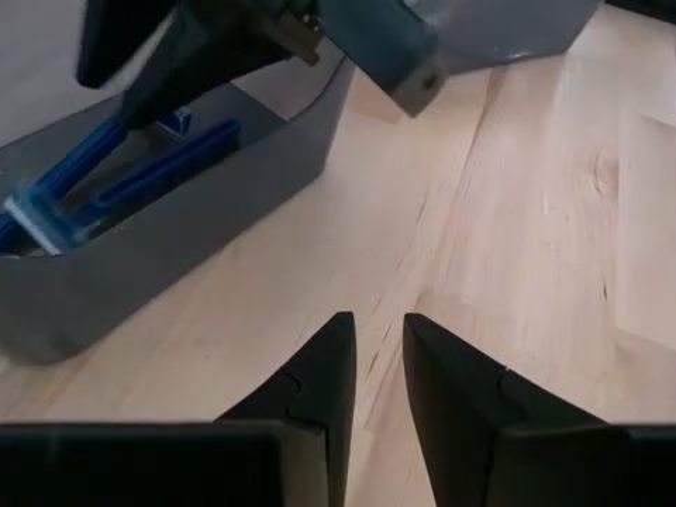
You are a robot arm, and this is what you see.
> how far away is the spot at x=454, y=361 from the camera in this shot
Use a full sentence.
From the viewpoint of this photo, the spot at x=454, y=361 is 7.8 cm away.
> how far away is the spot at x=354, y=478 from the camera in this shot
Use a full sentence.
From the viewpoint of this photo, the spot at x=354, y=478 is 16.4 cm away.
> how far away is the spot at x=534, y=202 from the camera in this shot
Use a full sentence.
From the viewpoint of this photo, the spot at x=534, y=202 is 25.8 cm away.
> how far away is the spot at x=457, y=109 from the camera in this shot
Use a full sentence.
From the viewpoint of this photo, the spot at x=457, y=109 is 29.8 cm away.
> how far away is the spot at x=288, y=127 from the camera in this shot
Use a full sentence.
From the viewpoint of this photo, the spot at x=288, y=127 is 18.5 cm away.
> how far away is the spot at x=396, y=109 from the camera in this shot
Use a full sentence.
From the viewpoint of this photo, the spot at x=396, y=109 is 29.0 cm away.
